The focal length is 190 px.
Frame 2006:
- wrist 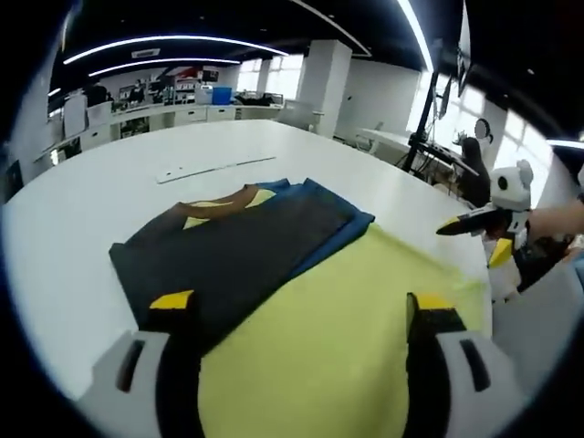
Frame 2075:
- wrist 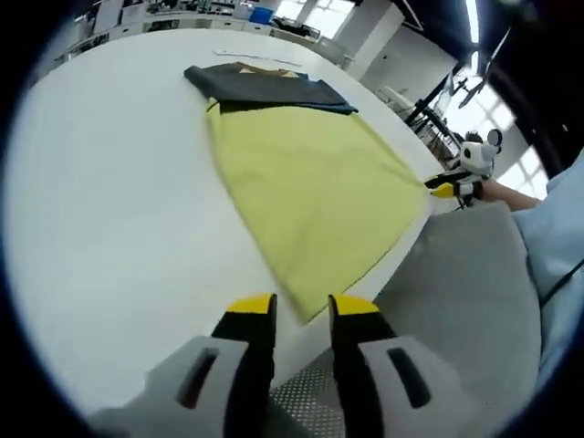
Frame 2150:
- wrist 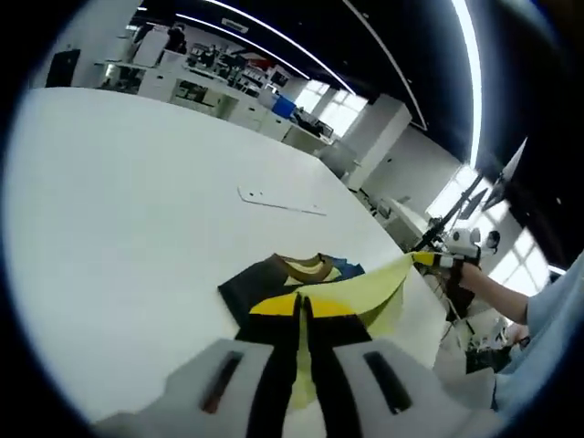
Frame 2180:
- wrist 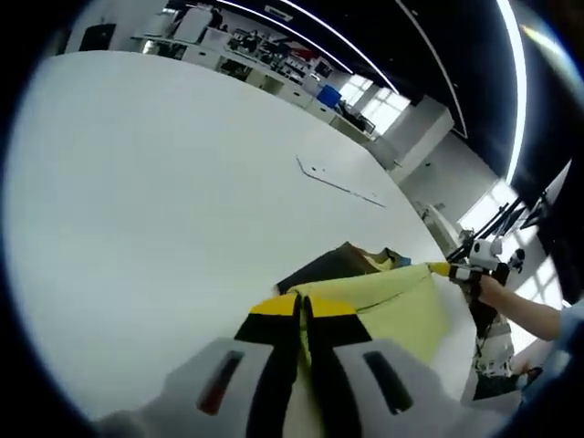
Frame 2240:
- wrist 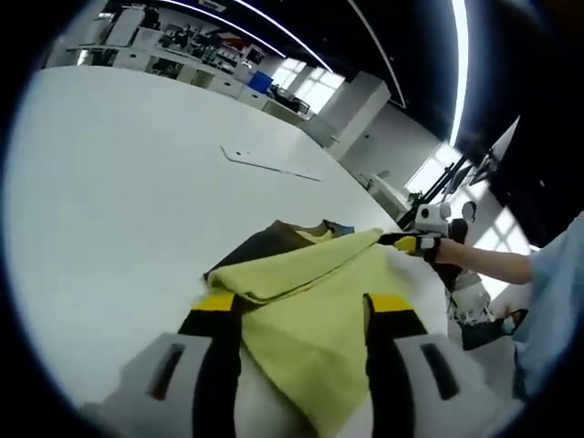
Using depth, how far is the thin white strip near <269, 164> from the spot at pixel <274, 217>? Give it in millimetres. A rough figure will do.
167mm.
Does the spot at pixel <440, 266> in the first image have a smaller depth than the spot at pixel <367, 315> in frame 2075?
No.
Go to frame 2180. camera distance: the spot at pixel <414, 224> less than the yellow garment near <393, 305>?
No.
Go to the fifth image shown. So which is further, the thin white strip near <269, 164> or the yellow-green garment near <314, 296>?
The thin white strip.
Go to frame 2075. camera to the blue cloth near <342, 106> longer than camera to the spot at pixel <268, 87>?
Yes.
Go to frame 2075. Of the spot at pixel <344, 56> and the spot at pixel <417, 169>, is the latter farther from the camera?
No.
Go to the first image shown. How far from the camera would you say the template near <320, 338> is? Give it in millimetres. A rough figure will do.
131mm.
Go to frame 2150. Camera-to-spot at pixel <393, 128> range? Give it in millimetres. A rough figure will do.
3739mm.
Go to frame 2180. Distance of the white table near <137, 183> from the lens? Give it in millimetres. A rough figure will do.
127mm.
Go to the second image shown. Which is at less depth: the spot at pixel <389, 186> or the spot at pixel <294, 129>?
The spot at pixel <294, 129>.
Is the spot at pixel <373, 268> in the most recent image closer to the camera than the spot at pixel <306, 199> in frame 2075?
No.
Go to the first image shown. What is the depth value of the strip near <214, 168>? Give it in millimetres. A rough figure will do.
356mm.
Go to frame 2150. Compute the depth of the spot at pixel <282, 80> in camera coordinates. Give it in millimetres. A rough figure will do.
4074mm.
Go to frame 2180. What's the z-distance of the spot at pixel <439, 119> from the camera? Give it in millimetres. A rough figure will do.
2937mm.
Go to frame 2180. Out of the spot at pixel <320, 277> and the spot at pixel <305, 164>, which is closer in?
The spot at pixel <320, 277>.
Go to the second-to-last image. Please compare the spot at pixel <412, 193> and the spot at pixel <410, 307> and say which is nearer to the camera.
The spot at pixel <410, 307>.
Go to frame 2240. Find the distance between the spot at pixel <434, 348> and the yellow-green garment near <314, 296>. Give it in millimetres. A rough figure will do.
147mm.
